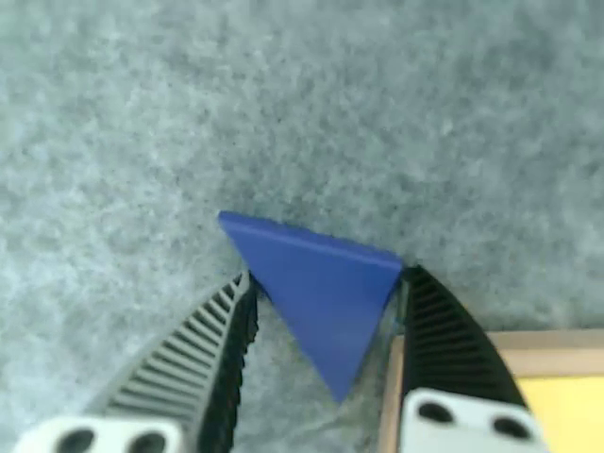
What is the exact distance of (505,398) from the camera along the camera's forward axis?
0.255 feet

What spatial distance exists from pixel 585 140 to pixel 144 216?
0.368 feet

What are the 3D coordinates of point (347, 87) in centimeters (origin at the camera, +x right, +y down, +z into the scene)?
(1.3, -3.1, 9.9)

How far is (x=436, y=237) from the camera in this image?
11.5cm

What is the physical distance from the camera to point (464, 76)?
0.329 ft

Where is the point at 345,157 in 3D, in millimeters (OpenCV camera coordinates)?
(13, -16, 105)

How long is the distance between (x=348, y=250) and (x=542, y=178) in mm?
53

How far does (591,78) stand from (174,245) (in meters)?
0.110

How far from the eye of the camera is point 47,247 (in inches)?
4.35

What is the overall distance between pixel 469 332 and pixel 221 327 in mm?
55

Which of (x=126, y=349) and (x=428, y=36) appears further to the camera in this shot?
(x=126, y=349)

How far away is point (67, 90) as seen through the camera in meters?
0.097

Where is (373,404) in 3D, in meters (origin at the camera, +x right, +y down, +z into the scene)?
(0.026, 0.058, 0.137)

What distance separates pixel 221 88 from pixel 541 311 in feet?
0.359

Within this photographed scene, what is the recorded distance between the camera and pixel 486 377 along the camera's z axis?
0.270 feet

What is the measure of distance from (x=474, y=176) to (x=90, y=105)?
0.094 m

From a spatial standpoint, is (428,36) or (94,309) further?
(94,309)

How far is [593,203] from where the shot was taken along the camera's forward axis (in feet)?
0.374

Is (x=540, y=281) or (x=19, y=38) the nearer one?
(x=19, y=38)

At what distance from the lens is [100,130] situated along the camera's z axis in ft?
0.330

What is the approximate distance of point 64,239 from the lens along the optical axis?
110 millimetres
